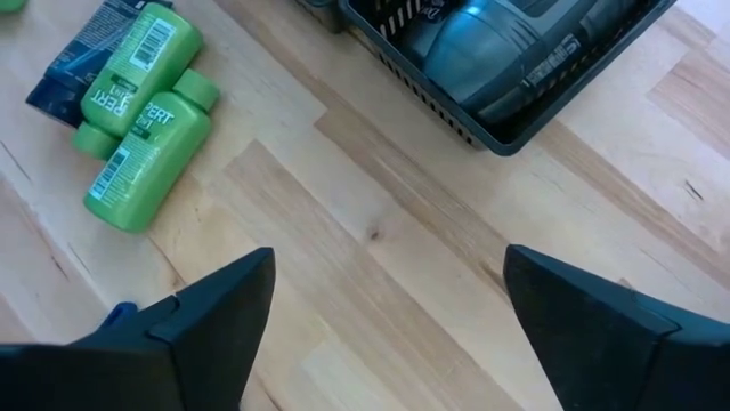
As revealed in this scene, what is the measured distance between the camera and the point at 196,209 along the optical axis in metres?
0.23

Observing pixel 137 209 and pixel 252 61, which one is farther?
pixel 252 61

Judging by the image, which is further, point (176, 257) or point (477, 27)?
point (176, 257)

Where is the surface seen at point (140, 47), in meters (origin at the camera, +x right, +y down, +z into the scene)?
(-0.130, -0.092, 0.214)

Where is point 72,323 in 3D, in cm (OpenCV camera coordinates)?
(-17.4, 7.0, 22.0)

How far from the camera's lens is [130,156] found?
0.20 metres

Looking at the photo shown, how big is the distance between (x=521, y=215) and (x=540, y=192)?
0.056 feet

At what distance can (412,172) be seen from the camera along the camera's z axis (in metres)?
0.22

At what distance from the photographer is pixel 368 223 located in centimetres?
21.5

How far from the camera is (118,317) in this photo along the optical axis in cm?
21.0

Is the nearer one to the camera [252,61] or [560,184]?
[560,184]

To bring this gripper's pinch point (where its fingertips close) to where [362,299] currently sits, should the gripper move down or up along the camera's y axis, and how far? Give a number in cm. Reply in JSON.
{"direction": "down", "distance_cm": 3.4}

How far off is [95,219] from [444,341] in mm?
223

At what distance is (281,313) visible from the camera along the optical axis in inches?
8.30

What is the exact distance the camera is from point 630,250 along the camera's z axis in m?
0.20

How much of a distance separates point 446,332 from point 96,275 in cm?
21.0

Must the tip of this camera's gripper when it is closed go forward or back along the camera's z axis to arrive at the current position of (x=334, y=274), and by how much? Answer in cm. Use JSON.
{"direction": "forward", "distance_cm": 10.3}

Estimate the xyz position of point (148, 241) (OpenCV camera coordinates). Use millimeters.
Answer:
(-131, 22, 224)

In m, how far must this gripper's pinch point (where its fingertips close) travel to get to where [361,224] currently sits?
0.11

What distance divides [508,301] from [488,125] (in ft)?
0.32

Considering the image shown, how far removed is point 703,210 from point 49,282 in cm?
38.2

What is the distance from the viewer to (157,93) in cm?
22.1

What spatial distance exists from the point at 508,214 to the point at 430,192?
4.5 centimetres

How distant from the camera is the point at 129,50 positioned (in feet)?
0.70

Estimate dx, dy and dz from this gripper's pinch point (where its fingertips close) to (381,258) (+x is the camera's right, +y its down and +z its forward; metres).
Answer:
(-0.001, 0.011, 0.102)
